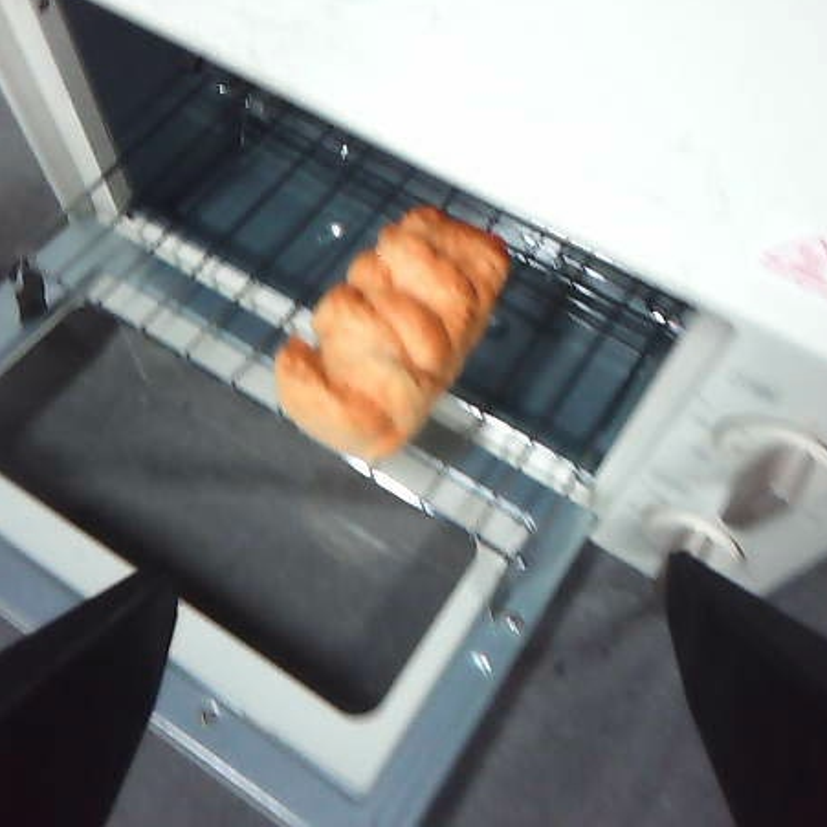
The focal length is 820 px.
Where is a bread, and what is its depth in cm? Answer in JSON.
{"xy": [396, 327], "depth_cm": 29.5}
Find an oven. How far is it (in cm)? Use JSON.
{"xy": [730, 363], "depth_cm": 22.3}
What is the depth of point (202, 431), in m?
0.407
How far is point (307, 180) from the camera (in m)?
0.452
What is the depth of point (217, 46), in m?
0.245
